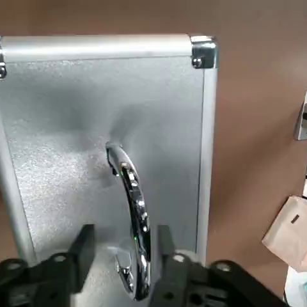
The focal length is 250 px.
Operator: From where this photo was taken, how far away is the handle at x=134, y=223?
Robot: 13.4 cm.
Operator: From where this photo was taken, how far away is pixel x=289, y=112?
Robot: 39.2 cm.
Operator: From where this photo was taken, how far away is pixel x=45, y=149?
Robot: 15.4 cm.
Operator: From where this photo was taken, how far away is pixel x=161, y=15?
Robot: 29.5 cm.
